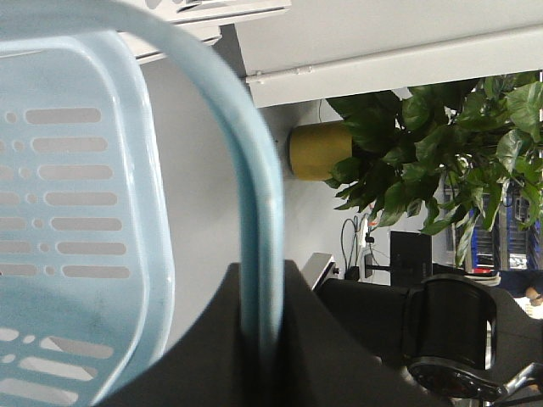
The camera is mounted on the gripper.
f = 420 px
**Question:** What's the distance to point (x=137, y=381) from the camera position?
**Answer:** 6.1 centimeters

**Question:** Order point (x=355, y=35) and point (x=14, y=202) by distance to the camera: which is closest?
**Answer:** point (x=14, y=202)

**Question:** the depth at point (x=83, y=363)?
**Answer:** 23.6 centimeters

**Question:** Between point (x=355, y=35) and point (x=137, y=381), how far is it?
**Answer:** 116.4 centimeters

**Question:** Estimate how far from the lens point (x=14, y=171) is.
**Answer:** 25.1 centimeters

